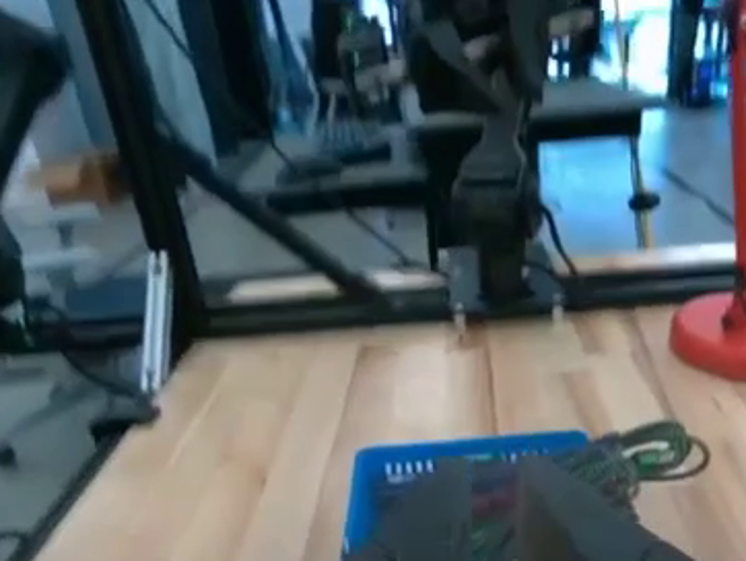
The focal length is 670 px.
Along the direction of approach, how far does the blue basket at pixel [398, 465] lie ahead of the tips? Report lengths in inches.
The blue basket at pixel [398, 465]: 11.8in.
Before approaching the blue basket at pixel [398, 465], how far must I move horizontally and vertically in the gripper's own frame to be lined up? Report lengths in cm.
Move the gripper 3.3cm left and 16.0cm down.
